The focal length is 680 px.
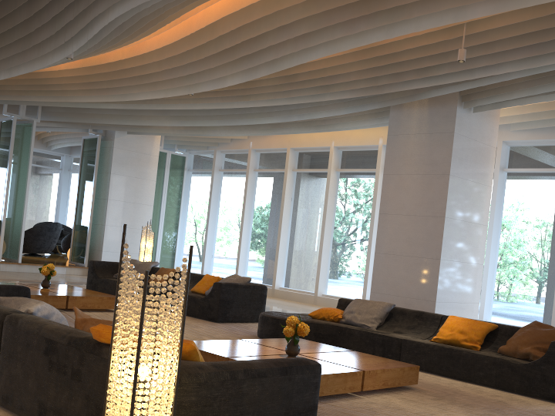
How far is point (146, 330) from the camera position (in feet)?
7.74

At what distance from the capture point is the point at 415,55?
28.6 ft

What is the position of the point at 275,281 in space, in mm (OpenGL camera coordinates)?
(-43, -1709, -15869)

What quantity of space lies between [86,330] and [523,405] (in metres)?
3.82

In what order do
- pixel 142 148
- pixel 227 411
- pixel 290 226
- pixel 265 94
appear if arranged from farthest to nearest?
pixel 142 148, pixel 290 226, pixel 265 94, pixel 227 411

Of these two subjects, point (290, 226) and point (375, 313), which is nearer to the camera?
point (375, 313)

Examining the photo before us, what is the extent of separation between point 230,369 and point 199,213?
15.6 meters

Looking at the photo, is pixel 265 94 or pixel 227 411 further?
pixel 265 94

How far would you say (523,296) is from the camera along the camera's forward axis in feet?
37.8

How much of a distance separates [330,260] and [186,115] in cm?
433

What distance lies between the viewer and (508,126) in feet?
39.2

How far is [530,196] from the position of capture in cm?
1168

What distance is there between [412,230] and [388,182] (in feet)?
3.01

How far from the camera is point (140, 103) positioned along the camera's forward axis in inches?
528

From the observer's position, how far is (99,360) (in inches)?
138

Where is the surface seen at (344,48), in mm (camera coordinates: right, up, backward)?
(780, 1823, -7951)

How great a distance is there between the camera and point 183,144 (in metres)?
18.5

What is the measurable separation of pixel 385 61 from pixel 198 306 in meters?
4.34

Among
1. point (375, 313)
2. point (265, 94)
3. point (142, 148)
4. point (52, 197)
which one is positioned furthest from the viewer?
point (52, 197)

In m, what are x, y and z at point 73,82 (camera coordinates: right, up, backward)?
(-3.69, 2.28, -13.11)

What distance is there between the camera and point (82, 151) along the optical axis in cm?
1776

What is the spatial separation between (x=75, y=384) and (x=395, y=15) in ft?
16.4

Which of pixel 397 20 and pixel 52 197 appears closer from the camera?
pixel 397 20
